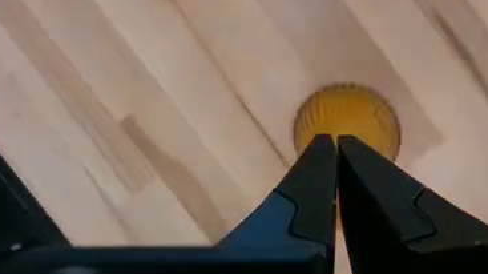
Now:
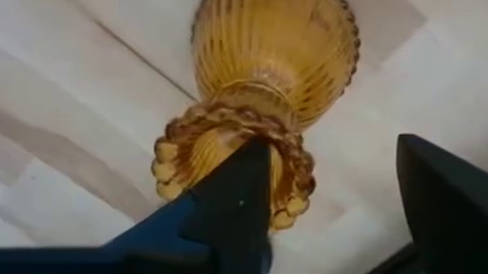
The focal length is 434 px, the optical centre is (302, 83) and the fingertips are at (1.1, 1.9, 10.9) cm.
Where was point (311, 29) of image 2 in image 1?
[373, 127]
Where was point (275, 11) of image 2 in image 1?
[353, 112]
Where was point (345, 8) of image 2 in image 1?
[395, 120]
